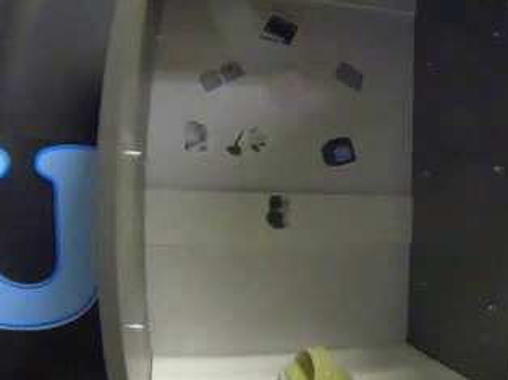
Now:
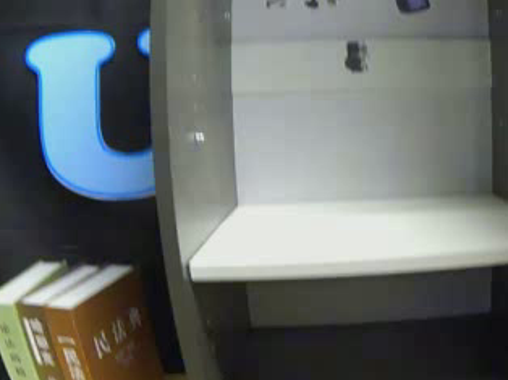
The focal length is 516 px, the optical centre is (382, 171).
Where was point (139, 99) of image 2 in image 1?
[39, 226]
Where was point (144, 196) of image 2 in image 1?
[48, 328]
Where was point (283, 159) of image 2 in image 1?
[199, 313]
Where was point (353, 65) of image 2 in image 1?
[274, 220]
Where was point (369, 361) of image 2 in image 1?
out of view
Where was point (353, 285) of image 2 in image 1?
out of view
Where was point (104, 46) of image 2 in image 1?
out of view
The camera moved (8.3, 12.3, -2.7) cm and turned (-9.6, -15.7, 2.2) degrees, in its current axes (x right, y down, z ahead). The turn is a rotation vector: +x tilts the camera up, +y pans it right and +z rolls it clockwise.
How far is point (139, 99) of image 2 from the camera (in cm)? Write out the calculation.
In image 1: (39, 226)
Lens distortion: too large to triangulate
Estimated depth ~ 78.9 cm
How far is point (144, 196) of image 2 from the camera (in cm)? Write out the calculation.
In image 1: (48, 328)
Lens distortion: too large to triangulate
Estimated depth ~ 79.7 cm
